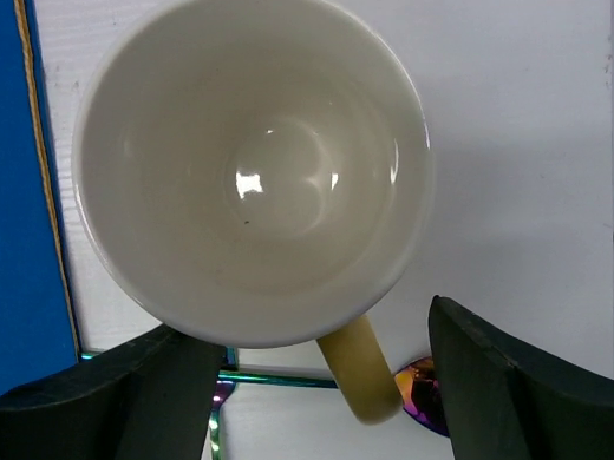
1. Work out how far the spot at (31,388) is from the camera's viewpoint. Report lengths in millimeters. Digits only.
77
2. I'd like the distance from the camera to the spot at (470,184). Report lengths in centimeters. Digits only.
20.6
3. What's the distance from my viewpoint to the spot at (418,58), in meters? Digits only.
0.201
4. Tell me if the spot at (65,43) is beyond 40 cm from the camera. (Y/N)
N
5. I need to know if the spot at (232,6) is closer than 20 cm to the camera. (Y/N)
Y
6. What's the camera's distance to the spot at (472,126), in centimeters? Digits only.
20.4
